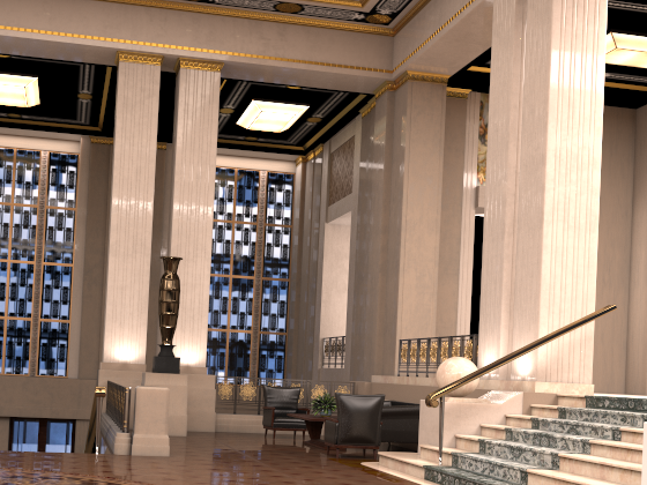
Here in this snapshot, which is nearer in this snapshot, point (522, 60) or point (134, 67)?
point (522, 60)

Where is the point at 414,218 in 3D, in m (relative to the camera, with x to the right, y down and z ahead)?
(1.55, -0.39, 17.72)

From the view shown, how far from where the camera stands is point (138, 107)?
17.5 m

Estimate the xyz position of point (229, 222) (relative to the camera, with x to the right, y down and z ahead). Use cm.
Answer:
(-232, -49, 2511)

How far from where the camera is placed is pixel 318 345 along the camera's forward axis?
74.7 ft

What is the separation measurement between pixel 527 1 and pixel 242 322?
1362 centimetres

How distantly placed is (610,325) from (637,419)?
32.7 feet

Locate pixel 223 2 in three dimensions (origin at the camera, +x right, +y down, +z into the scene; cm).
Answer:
(-169, -401, 1759)

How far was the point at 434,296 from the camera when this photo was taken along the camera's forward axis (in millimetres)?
17668

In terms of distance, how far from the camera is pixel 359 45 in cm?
1841

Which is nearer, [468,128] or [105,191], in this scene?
[468,128]

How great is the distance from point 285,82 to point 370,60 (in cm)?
162

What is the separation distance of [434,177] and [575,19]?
228 inches

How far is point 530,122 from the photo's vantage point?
12592 mm

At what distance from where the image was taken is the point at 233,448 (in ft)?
44.2

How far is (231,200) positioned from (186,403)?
33.9 ft

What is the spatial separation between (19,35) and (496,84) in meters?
8.04

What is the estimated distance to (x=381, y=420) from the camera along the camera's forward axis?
14025 mm

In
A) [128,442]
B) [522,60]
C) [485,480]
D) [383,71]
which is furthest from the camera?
[383,71]

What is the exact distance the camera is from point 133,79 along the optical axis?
1751cm

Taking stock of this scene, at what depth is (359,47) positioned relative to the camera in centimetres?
1841

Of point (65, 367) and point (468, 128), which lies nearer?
point (468, 128)

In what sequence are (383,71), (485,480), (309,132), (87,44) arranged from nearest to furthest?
(485,480)
(87,44)
(383,71)
(309,132)
